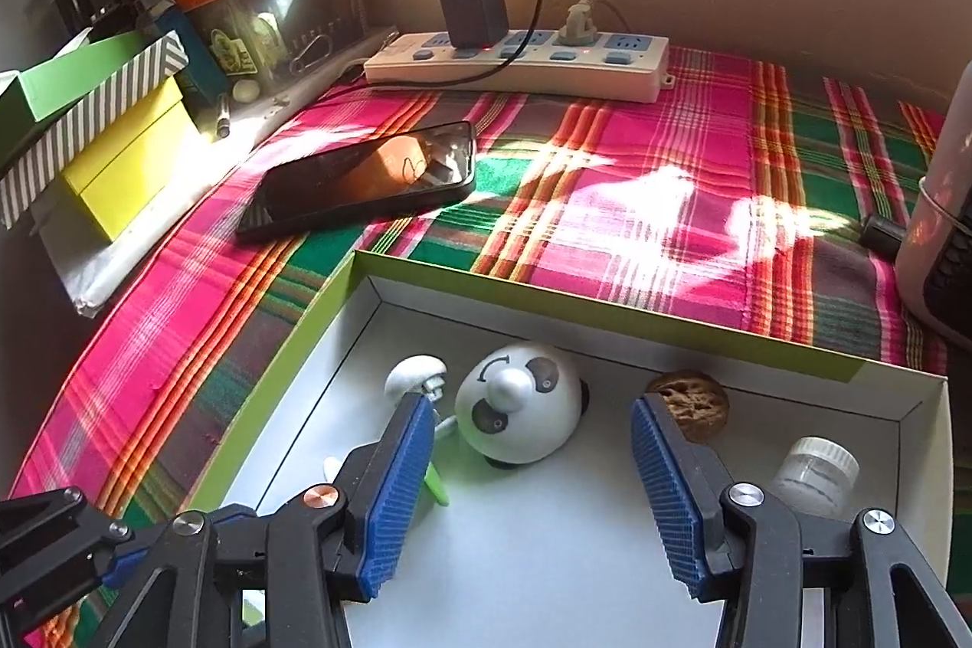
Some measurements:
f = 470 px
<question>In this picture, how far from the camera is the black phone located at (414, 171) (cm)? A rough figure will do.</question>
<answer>26</answer>
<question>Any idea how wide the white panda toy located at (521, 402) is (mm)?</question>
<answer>46</answer>
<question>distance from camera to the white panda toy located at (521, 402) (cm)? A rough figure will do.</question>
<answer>15</answer>
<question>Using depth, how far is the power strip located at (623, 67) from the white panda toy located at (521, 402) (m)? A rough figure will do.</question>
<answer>0.24</answer>
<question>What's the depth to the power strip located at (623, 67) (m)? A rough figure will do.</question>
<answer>0.29</answer>
